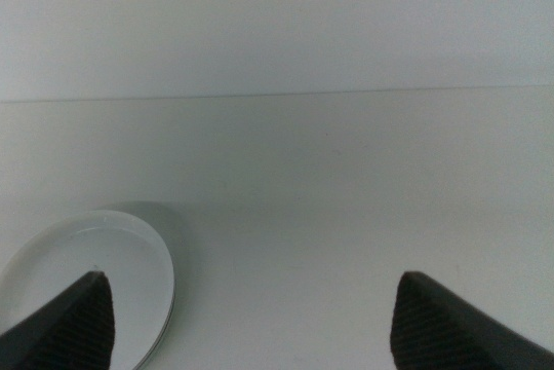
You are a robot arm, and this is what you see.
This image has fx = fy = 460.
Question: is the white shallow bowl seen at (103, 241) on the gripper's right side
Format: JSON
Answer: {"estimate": false}

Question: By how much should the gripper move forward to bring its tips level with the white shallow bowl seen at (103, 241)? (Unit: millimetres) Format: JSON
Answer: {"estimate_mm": 348}

